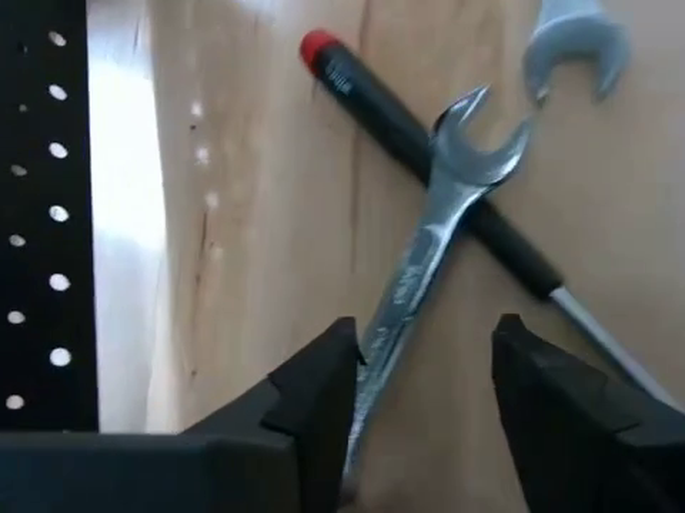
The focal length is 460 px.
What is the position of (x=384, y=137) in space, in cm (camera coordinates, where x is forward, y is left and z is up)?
(13.7, -1.3, 3.5)

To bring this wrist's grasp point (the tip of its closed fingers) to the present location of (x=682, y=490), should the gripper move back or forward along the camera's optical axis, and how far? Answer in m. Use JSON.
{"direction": "back", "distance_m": 0.064}

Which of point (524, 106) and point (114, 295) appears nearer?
point (524, 106)

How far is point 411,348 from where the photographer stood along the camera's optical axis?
128mm

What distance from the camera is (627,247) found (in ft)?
0.337

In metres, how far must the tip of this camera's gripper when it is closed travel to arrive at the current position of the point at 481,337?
0.019

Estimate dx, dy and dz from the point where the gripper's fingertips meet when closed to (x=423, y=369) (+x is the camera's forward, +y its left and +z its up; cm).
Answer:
(1.7, -0.2, -1.1)

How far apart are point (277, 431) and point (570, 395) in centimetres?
4.3

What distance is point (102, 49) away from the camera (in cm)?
23.0

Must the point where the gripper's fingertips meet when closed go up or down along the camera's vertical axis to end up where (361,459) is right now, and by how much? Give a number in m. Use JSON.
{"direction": "down", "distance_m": 0.038}

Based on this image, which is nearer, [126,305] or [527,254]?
[527,254]

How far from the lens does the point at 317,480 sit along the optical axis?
6.7cm

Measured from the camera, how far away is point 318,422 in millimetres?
66

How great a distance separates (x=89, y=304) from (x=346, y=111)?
0.380 feet

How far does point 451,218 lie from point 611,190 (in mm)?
40

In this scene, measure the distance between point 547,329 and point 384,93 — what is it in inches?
3.28

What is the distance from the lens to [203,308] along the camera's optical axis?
17.4 centimetres

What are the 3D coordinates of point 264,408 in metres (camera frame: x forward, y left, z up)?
(0.065, 0.011, -0.021)

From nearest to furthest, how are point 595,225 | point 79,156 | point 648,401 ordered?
point 648,401 < point 595,225 < point 79,156

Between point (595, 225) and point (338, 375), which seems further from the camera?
point (595, 225)

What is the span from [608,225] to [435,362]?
56 millimetres

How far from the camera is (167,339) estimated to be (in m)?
0.181

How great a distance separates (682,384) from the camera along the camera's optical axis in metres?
0.093

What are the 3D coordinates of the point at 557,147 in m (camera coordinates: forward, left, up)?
(0.115, -0.056, 0.028)

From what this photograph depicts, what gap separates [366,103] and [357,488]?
0.369 ft

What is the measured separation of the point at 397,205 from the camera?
13.8 cm

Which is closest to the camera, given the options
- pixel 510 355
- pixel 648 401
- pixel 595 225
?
pixel 648 401
